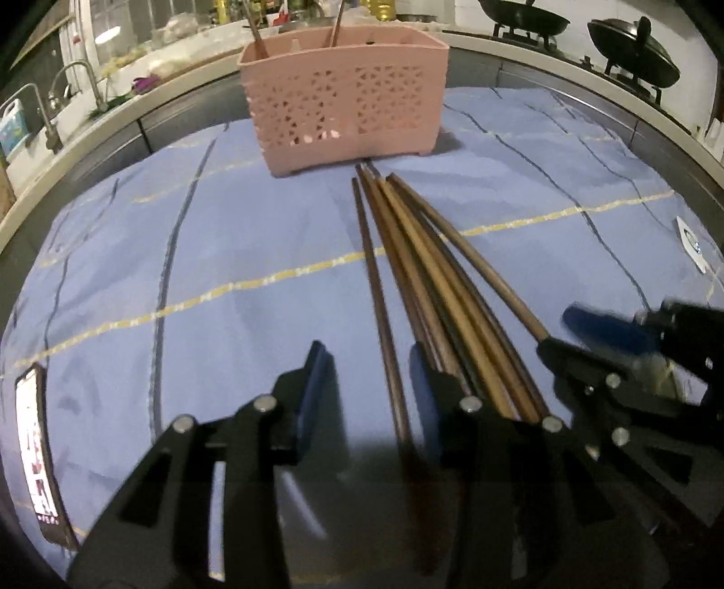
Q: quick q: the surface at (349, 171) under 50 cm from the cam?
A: yep
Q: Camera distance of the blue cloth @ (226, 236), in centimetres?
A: It's roughly 17 cm from the lens.
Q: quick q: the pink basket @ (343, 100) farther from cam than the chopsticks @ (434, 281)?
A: yep
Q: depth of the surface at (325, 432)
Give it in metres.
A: Approximately 0.11 m.
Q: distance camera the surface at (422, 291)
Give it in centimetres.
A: About 14 cm from the camera.
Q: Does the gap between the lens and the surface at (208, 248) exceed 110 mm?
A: yep
